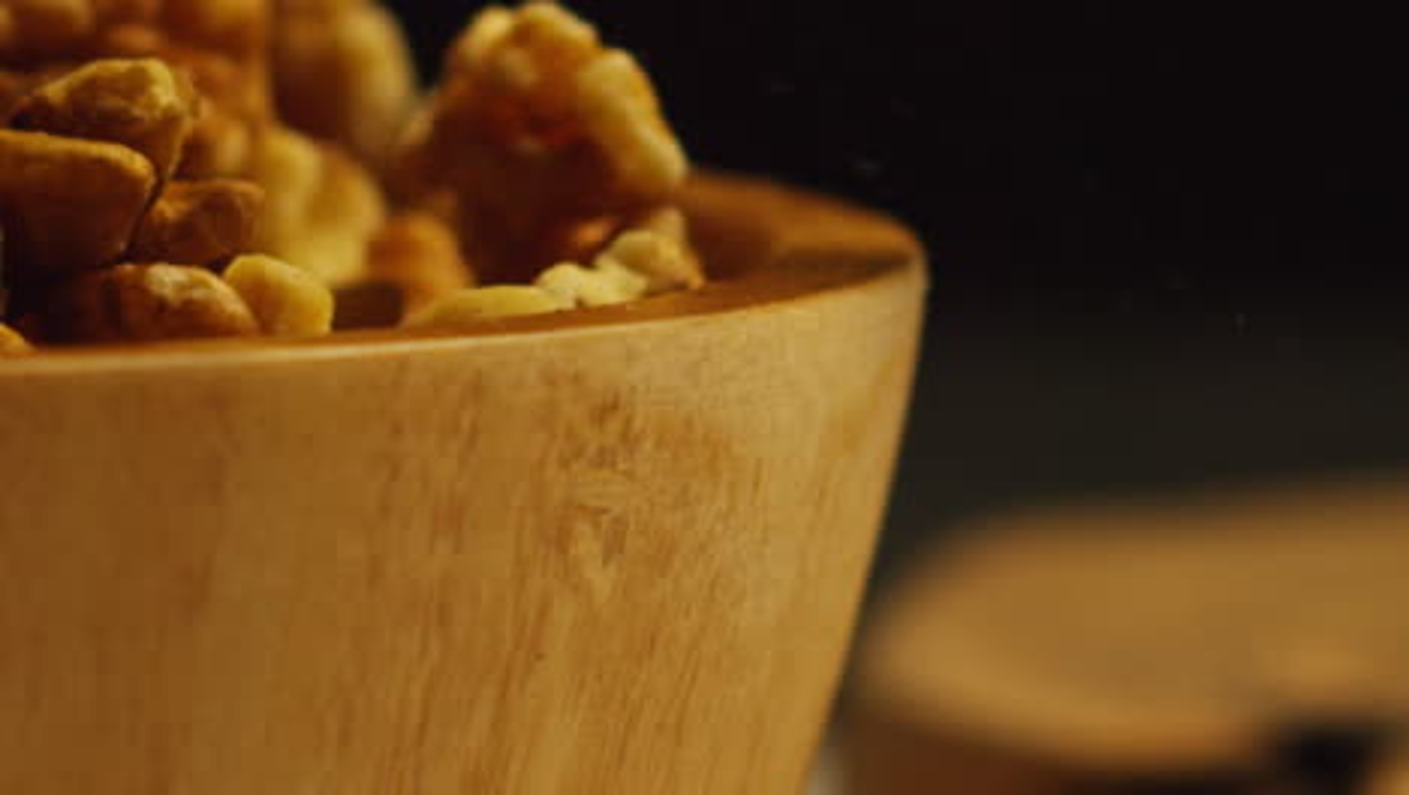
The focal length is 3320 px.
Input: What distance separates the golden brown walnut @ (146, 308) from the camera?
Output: roughly 11.1 in
